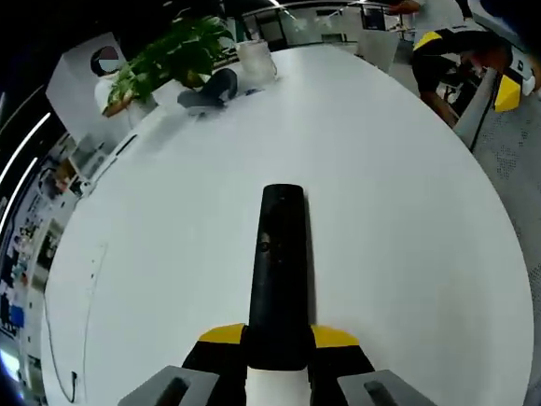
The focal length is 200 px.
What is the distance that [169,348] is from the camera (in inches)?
4.86

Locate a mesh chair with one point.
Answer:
(540, 183)

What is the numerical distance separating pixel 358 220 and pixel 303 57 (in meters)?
0.863

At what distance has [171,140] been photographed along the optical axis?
41.4 cm

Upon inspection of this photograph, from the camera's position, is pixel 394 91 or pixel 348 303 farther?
pixel 394 91

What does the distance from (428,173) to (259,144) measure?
21.8cm

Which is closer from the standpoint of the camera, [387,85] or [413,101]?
[413,101]

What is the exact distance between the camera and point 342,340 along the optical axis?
7.0 centimetres

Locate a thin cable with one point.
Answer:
[53, 354]

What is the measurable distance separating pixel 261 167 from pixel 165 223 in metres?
0.139

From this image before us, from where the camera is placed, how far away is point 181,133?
41.5cm

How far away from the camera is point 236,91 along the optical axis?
45.9cm

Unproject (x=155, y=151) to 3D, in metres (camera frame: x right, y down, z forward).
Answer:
(-0.278, -0.131, 0.410)

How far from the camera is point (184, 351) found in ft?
0.393

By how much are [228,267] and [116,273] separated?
0.190 metres

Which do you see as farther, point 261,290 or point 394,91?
point 394,91

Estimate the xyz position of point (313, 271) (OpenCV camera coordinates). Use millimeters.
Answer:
(32, 50, 139)

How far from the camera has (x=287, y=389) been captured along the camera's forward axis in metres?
0.087

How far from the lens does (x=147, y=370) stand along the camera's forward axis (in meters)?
0.110

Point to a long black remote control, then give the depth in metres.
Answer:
[279, 267], 0.123 metres
